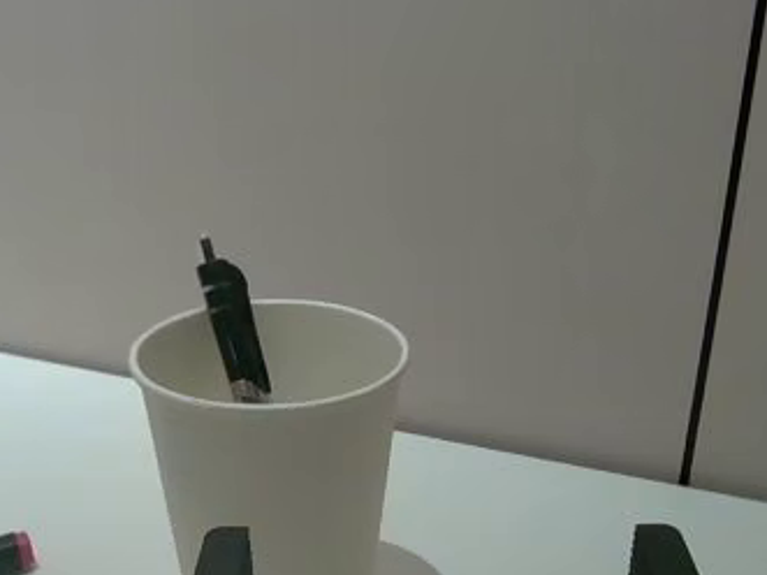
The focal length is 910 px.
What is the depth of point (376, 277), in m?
0.46
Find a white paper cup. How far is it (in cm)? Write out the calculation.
Location: (295, 464)
Edges: (170, 514), (387, 458)
Size in the image = √((387 - 170)² + (514 - 458)²) = 224 px
Real size ≈ 7.0 cm
Distance from the camera = focal length · real size / size in the image = 910 · 7.0 / 224 = 28.4 cm
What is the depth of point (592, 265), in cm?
42.0
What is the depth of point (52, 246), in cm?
52.7
